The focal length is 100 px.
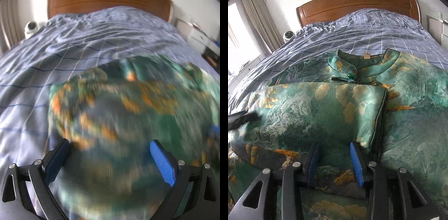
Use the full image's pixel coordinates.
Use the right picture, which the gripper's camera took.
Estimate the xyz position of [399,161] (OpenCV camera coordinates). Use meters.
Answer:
(0.057, 0.045, 0.075)

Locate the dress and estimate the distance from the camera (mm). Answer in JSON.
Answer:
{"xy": [329, 108], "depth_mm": 123}

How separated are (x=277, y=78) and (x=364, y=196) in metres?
0.281

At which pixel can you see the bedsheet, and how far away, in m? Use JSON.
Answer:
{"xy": [370, 32], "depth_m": 0.491}

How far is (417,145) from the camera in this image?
0.252 feet

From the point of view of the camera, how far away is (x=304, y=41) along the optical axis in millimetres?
679

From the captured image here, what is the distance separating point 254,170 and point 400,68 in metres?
0.272

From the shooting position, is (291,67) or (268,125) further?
(291,67)

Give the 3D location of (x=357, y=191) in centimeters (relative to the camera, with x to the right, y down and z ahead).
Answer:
(1.8, 7.1, 7.0)

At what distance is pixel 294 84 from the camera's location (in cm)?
15.7

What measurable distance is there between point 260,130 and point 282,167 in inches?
2.93

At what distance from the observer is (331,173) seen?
88 millimetres

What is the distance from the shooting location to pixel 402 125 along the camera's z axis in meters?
0.096

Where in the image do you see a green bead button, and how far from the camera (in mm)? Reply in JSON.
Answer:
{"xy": [351, 75], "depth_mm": 157}

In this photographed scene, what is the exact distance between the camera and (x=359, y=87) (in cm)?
12.6

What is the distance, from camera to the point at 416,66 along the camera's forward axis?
139 millimetres

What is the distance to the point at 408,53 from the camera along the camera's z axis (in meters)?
0.231

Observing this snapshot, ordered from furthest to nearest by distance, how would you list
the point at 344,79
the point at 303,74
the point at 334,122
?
the point at 303,74 → the point at 344,79 → the point at 334,122

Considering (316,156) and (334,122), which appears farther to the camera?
(334,122)

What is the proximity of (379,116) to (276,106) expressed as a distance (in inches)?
5.86

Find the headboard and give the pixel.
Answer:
(353, 8)
